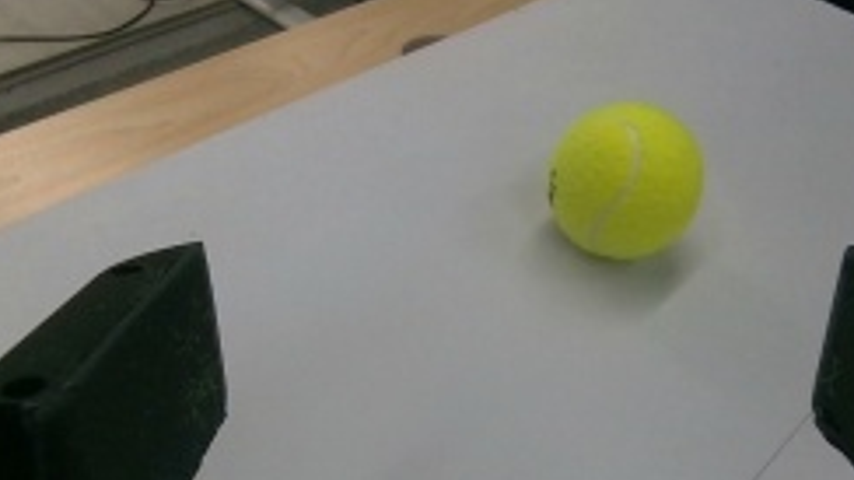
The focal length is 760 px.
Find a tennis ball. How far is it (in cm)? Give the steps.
Position in the image: (628, 180)
Opposite edges: (626, 103), (626, 261)
Span in the image = 261 - 103 = 158 px
Real span ≈ 6.4 cm
Distance = focal length · real span / span in the image = 760 · 6.4 / 158 = 30.8 cm
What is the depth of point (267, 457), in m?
0.262
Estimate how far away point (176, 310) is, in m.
0.090
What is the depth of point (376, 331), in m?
0.305
